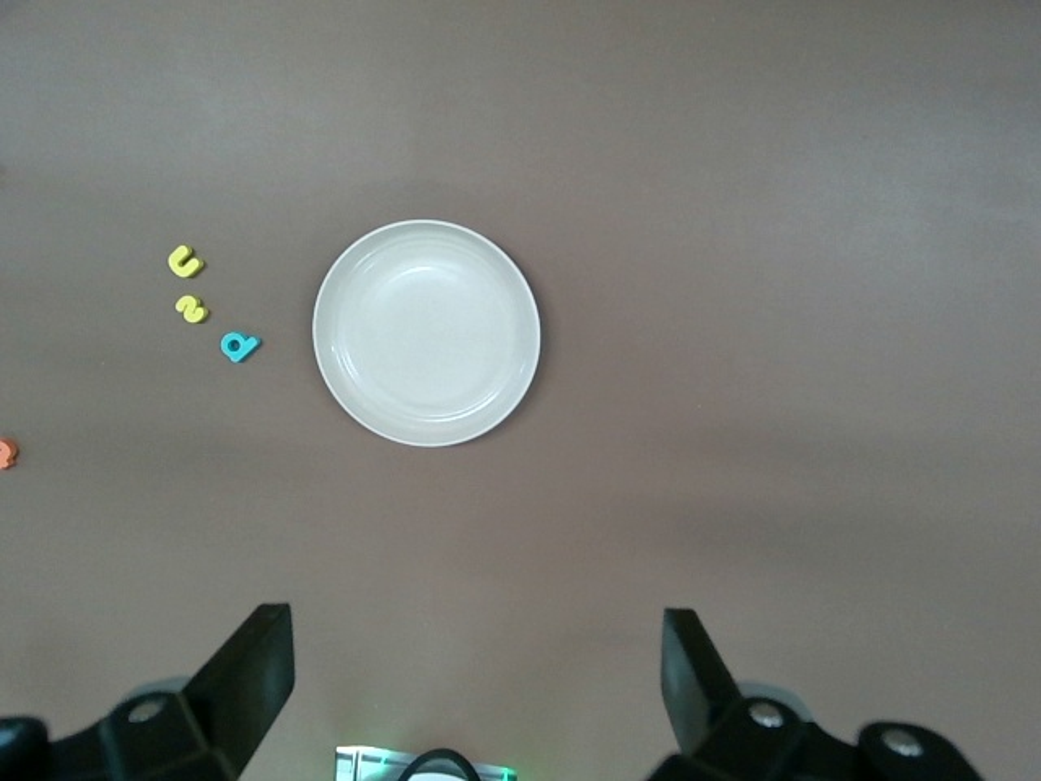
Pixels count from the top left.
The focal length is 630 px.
Input: How much is the width of the beige plate, in centimeters?
Output: Measured across, the beige plate comes to 19.9 cm.
Input: How far is the beige plate from where the picture was taken, in centimeters?
Output: From the lens, the beige plate is about 56.9 cm away.
